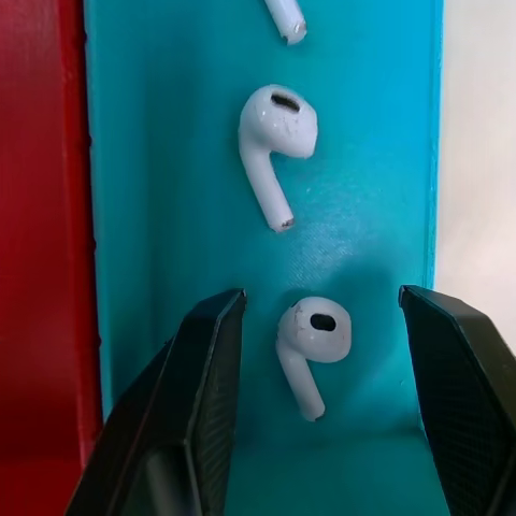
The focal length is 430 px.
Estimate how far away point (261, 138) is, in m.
0.098
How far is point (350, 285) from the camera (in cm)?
11.4
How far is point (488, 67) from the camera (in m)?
0.116
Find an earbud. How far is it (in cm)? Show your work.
Location: (315, 328)
Edge pixels: (292, 389), (329, 300)
Span in the image = sqrt((329 - 292)^2 + (389 - 300)^2) = 96 px
Actual span ≈ 2.4 cm
Distance = focal length * actual span / span in the image = 430 * 2.4 / 96 = 10.8 cm
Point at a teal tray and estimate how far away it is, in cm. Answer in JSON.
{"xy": [386, 80], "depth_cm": 11.1}
